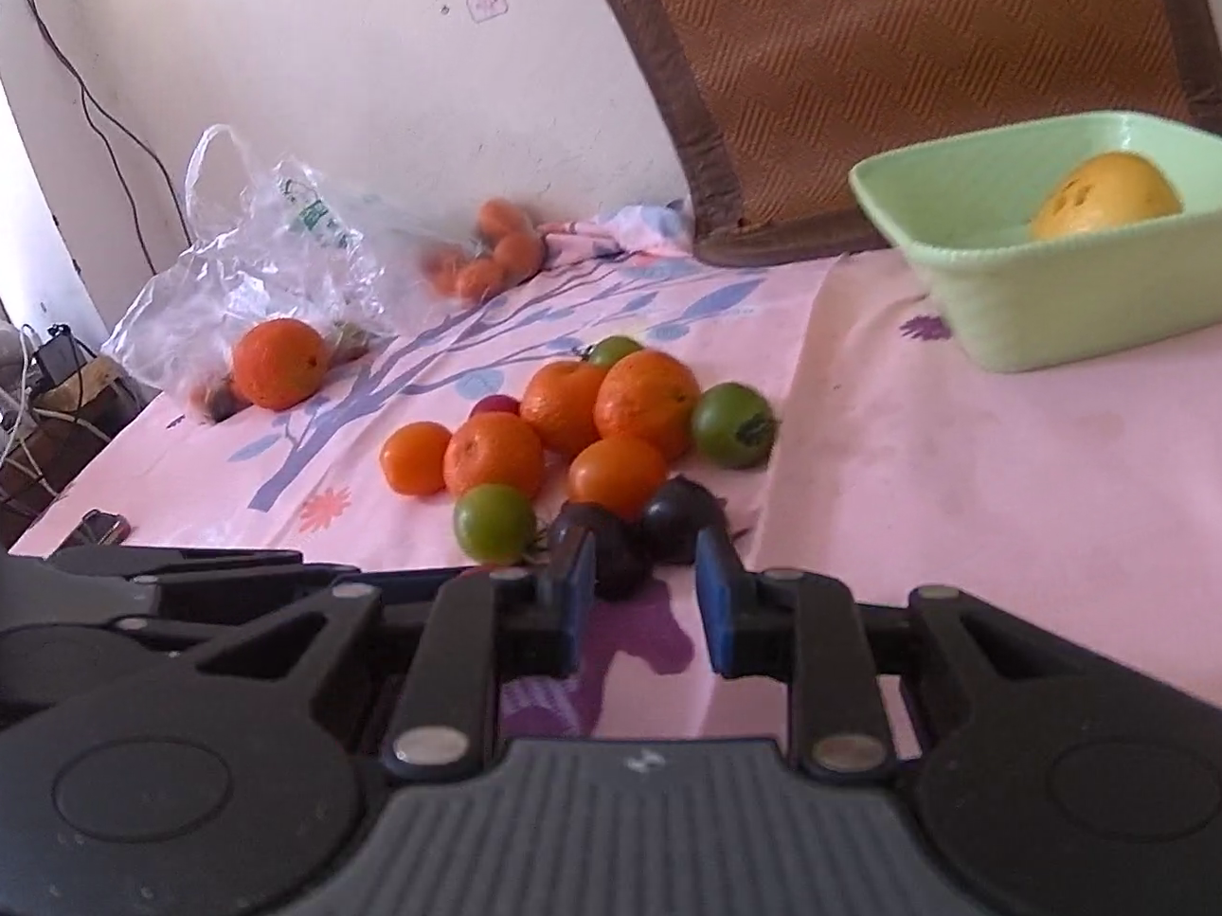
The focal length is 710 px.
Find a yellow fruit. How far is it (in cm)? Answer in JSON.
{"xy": [1116, 189], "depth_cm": 19.8}
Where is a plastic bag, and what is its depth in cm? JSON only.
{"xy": [268, 254], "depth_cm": 53.1}
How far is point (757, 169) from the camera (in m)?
0.48
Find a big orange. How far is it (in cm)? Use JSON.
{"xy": [558, 399], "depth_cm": 26.9}
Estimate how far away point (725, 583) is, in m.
0.11
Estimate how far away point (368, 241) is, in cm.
50.3
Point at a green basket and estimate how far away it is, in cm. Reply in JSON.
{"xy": [958, 203], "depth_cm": 33.5}
